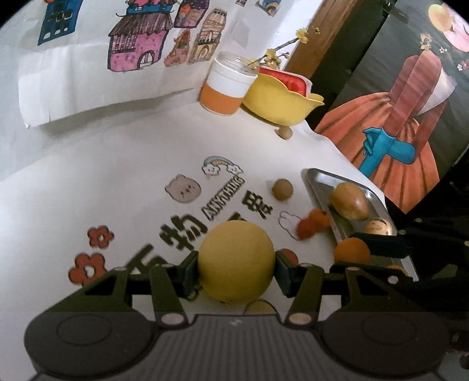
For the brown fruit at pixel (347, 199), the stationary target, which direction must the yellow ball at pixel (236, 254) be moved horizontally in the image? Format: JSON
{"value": "right"}
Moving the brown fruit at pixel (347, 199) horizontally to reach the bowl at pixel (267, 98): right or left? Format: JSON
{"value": "left"}
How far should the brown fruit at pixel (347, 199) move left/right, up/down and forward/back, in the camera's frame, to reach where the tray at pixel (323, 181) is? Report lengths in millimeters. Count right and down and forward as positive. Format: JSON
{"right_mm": -9, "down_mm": -32, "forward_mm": 75}
